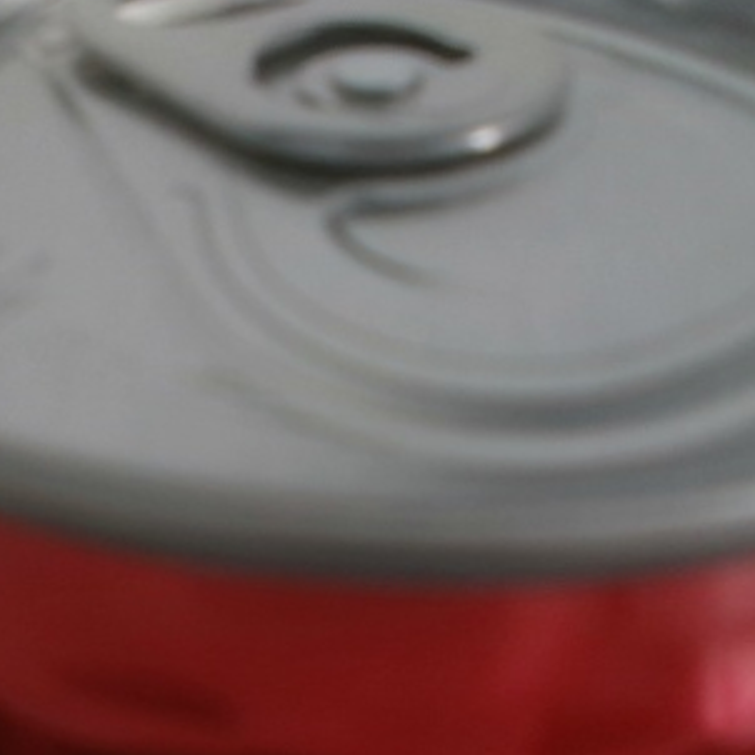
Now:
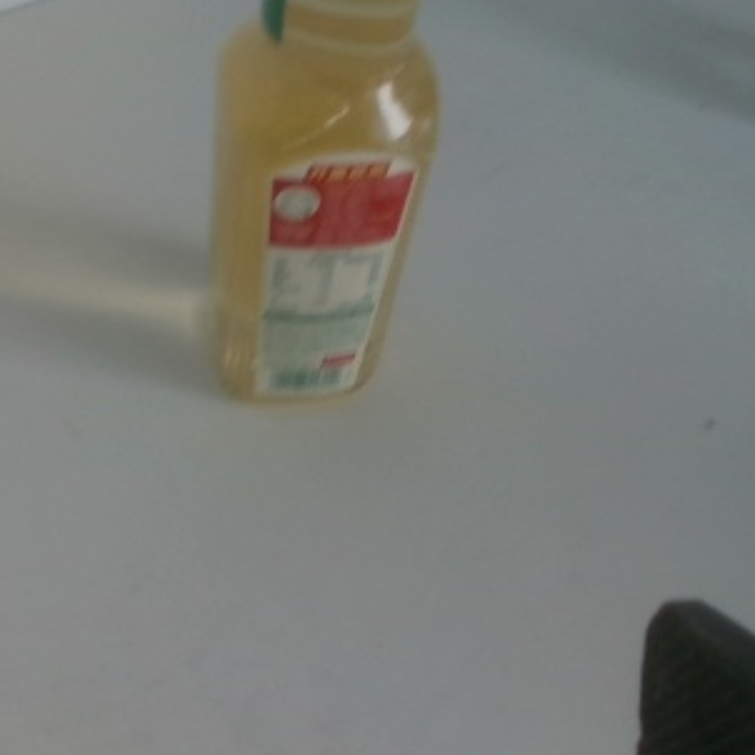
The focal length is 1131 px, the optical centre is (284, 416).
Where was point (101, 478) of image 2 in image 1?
out of view
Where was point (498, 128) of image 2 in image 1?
out of view
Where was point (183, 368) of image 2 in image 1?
out of view
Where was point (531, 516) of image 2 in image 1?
out of view
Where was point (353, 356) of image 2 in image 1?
out of view
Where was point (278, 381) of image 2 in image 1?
out of view
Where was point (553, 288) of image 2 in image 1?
out of view
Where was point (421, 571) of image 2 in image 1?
out of view
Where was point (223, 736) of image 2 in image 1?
out of view
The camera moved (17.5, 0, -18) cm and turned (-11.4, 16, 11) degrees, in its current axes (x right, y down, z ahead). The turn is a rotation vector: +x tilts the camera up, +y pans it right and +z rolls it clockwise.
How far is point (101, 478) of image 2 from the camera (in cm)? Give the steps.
In image 1: out of view, so can't triangulate
Depth ≈ 39.0 cm
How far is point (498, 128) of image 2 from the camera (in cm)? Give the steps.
In image 1: out of view, so can't triangulate
Depth ≈ 52.5 cm
